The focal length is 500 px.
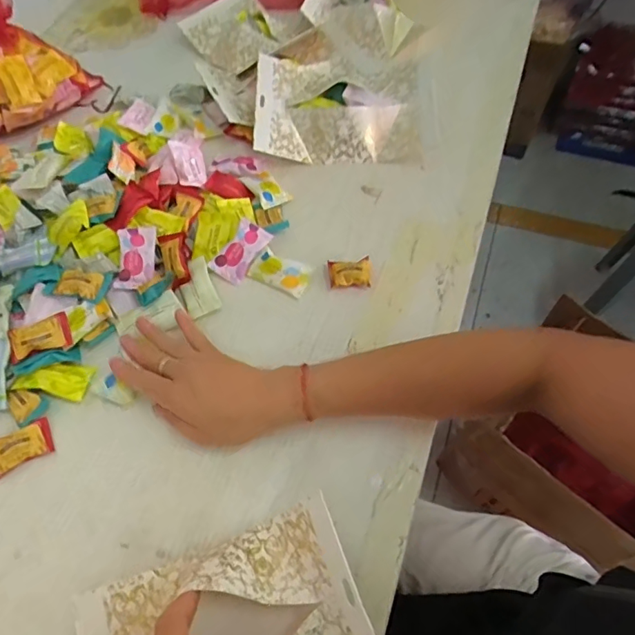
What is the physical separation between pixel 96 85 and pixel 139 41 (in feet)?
0.422

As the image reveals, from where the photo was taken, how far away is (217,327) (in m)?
0.481

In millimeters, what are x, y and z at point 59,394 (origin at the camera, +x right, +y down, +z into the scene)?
(-231, 69, 446)

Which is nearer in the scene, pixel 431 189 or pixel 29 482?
pixel 29 482

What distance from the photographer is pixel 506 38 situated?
0.697 metres

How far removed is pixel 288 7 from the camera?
77.3cm

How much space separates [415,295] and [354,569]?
25.5 cm

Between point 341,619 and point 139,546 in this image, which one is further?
point 139,546

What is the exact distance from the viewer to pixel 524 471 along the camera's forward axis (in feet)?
2.676

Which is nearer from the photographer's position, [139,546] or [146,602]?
[146,602]

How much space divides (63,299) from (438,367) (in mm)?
358

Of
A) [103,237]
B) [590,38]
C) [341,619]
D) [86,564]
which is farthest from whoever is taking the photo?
[590,38]

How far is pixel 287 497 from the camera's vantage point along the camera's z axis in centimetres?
40.8

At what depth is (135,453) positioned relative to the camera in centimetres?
42.5

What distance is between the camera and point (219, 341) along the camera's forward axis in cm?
47.2

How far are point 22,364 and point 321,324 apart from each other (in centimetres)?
27.5

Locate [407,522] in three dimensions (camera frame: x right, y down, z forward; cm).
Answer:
(7.0, 16.0, 38.8)

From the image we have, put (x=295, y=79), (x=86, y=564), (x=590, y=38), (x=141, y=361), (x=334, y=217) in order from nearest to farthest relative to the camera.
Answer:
1. (x=86, y=564)
2. (x=141, y=361)
3. (x=334, y=217)
4. (x=295, y=79)
5. (x=590, y=38)

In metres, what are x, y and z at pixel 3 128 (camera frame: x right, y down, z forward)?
(-0.397, -0.239, 0.628)

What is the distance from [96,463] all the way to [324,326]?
0.234 m

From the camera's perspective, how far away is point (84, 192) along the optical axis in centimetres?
52.7

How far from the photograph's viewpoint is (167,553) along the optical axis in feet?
1.273

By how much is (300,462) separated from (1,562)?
0.245 metres
